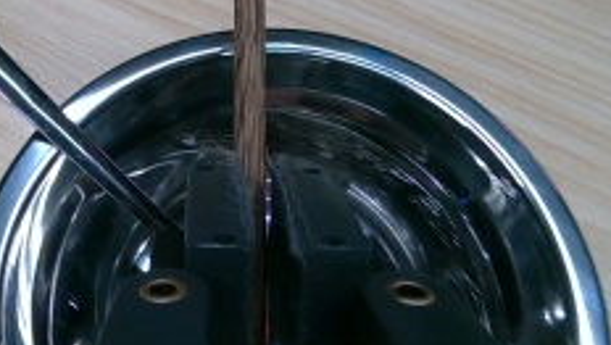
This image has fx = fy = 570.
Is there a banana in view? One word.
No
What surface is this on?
A light wood-grain surface
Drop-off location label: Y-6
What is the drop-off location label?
The drop-off location label is Y-6.
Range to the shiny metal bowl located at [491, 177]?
15.1 cm
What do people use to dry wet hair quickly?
A hair dryer
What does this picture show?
A black gripper holds a thin brown stick over a shiny metal bowl, with a dark, shiny rod at the left.
